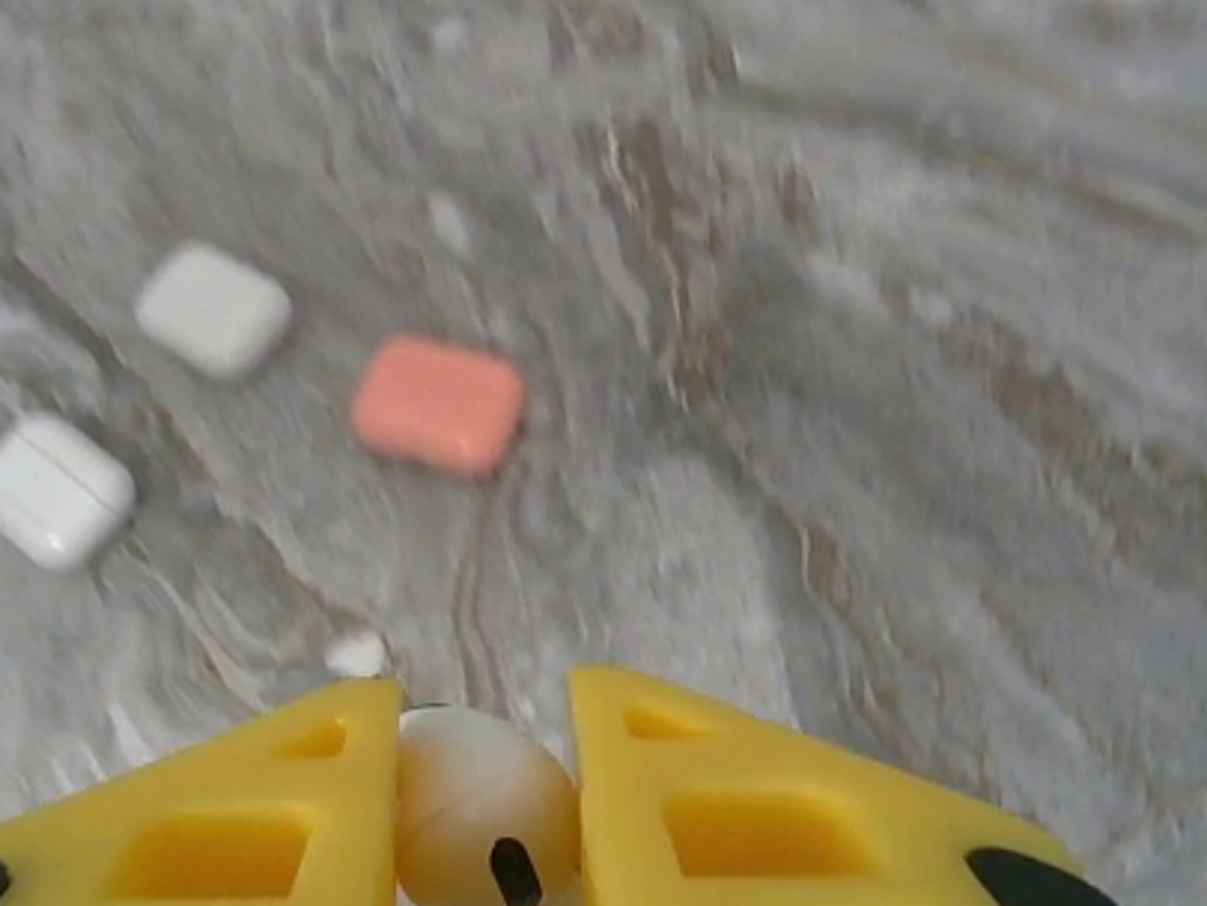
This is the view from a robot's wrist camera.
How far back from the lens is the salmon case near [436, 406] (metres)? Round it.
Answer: The range from the camera to the salmon case near [436, 406] is 0.41 m.
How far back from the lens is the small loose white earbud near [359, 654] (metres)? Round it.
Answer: The range from the camera to the small loose white earbud near [359, 654] is 0.38 m.
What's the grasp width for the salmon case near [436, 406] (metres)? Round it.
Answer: The salmon case near [436, 406] is approximately 0.06 m in width.
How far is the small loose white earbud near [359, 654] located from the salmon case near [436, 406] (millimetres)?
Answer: In the real scene, the small loose white earbud near [359, 654] and the salmon case near [436, 406] are separated by 86 mm, point to point.
